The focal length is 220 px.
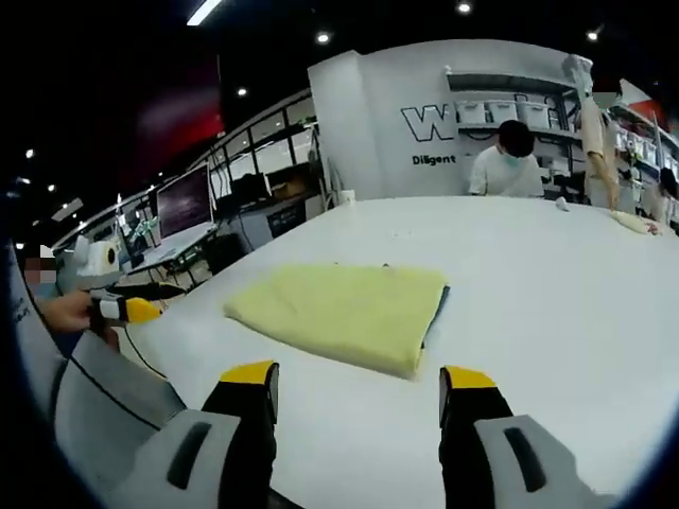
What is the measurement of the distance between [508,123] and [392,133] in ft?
6.09

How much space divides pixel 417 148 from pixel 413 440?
2.82m

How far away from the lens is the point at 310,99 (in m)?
2.94

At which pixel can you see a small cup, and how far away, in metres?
(347,196), 1.120 metres

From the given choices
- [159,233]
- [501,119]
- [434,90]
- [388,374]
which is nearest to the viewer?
[388,374]

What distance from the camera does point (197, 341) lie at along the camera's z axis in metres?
0.32

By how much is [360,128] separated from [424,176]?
3.212 feet

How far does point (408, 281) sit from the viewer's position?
378mm

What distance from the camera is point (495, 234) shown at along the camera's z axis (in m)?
0.50

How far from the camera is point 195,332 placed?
1.141 ft

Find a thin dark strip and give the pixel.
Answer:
(437, 310)

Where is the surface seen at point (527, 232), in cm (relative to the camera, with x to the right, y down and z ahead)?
(48.1, -8.8, 47.0)

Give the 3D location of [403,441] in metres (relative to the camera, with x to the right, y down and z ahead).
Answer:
(0.046, 0.156, 0.148)

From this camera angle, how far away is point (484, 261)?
15.60 inches

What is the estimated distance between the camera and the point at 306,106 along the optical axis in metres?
3.03

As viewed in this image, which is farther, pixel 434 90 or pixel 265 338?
pixel 434 90

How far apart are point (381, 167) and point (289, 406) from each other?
2763 millimetres

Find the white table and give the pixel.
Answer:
(553, 286)

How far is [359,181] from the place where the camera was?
264.5 centimetres
